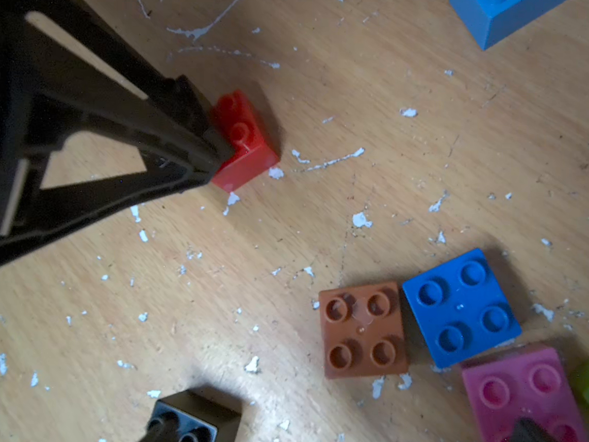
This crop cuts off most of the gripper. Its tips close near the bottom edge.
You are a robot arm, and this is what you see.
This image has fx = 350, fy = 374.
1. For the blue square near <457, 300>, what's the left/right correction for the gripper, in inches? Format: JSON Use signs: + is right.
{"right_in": 1.7}
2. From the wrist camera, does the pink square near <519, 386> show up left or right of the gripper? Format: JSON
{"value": "right"}
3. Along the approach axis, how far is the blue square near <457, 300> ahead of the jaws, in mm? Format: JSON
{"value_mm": 41}
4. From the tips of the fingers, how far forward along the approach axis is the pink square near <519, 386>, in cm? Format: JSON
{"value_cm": 2.2}
